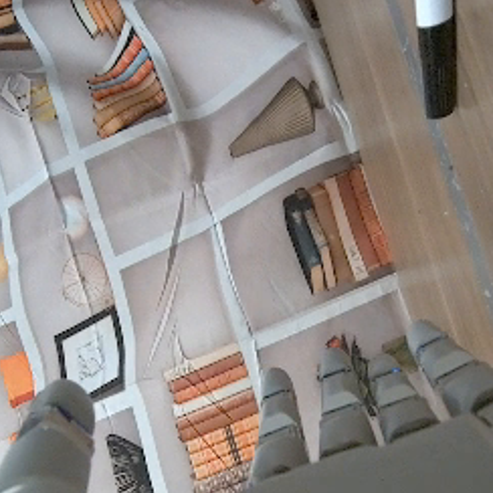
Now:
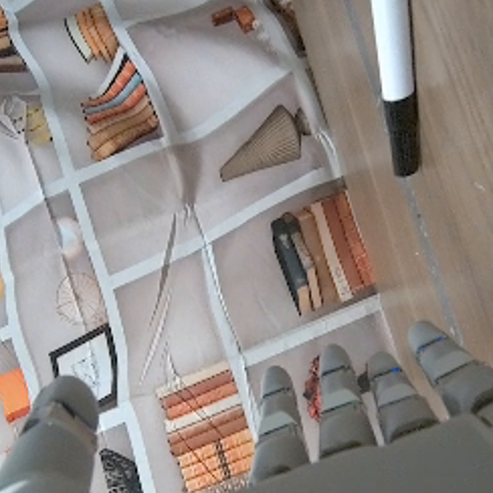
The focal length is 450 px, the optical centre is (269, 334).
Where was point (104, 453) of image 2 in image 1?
[110, 439]
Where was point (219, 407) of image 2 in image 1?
[229, 390]
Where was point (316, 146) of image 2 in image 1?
[330, 119]
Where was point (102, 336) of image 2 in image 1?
[108, 318]
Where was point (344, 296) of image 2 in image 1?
[359, 275]
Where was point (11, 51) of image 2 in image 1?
[15, 28]
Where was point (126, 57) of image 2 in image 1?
[133, 31]
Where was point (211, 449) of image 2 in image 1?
[220, 434]
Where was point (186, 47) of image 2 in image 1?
[196, 20]
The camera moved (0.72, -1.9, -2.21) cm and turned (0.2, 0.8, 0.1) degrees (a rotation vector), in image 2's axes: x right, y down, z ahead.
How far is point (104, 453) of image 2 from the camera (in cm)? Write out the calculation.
Same point in image 1: (110, 439)
Lens distortion: small, but non-square pixels can throw off triangulation
Depth ≈ 58.9 cm
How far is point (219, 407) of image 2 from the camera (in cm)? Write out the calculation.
Same point in image 1: (229, 390)
Lens distortion: small, but non-square pixels can throw off triangulation
Depth ≈ 57.0 cm
